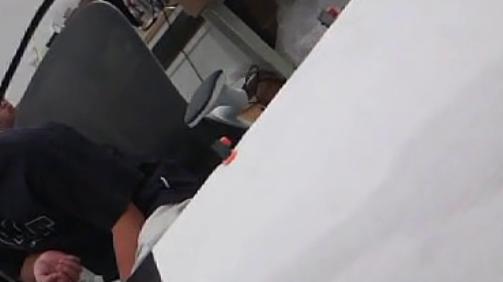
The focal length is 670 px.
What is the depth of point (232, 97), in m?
1.526
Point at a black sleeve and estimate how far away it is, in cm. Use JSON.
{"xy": [74, 175], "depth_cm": 136.5}
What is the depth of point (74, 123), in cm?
160.4
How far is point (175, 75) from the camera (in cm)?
271.2
